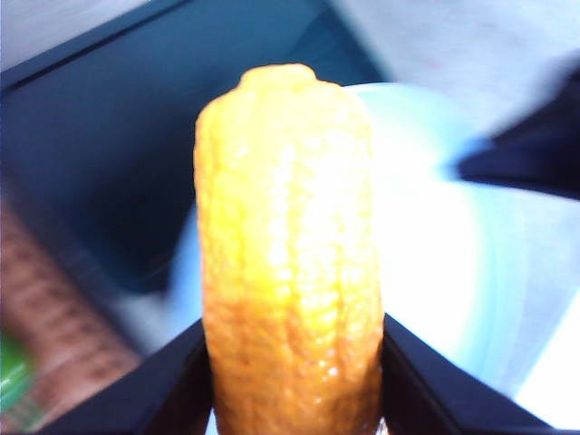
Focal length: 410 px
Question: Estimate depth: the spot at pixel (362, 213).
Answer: 8.8 centimeters.

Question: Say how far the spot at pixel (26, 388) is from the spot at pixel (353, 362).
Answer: 19.4 centimeters.

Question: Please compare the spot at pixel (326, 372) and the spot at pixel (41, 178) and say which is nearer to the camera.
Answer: The spot at pixel (326, 372).

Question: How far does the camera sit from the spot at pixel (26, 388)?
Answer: 20.3 centimeters.

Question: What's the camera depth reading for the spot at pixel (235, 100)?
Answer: 8.7 centimeters.

